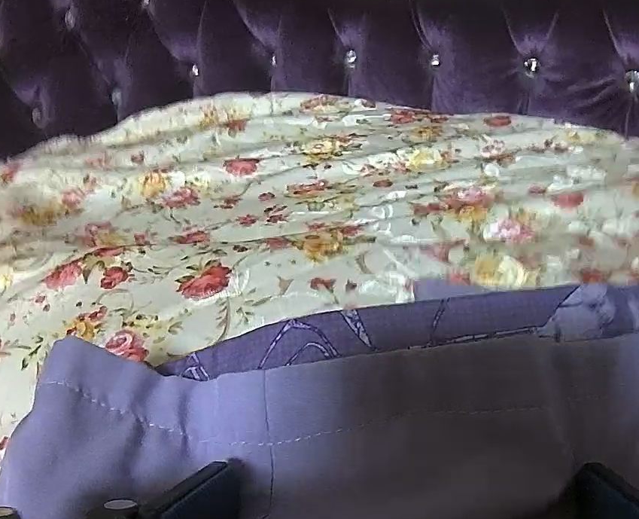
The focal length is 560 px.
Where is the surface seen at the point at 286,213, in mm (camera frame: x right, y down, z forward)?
(-21, -30, 358)

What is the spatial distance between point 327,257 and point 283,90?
389 millimetres

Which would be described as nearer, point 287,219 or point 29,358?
point 29,358

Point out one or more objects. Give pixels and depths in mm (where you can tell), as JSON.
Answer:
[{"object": "purple tufted headboard", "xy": [490, 59], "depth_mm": 484}, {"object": "lilac garment", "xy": [490, 442]}, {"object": "floral bedspread", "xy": [188, 232]}]

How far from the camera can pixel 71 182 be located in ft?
1.356

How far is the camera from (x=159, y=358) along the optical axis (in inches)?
8.28

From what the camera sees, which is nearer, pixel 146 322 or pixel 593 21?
pixel 146 322

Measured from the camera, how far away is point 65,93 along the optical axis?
0.615 m

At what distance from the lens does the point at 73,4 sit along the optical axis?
0.574 meters

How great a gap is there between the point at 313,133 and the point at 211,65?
0.212m

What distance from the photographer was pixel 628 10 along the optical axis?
0.403 metres

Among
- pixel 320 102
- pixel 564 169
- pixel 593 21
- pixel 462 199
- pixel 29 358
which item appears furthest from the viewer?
pixel 320 102

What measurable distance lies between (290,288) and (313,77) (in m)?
0.399

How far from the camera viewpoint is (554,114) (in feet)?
1.540

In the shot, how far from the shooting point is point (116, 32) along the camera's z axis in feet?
1.956

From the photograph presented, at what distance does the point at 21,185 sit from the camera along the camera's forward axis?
43.0 cm

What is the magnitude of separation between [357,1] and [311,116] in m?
0.150

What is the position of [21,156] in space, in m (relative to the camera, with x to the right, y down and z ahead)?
(-0.354, -0.131, 0.588)
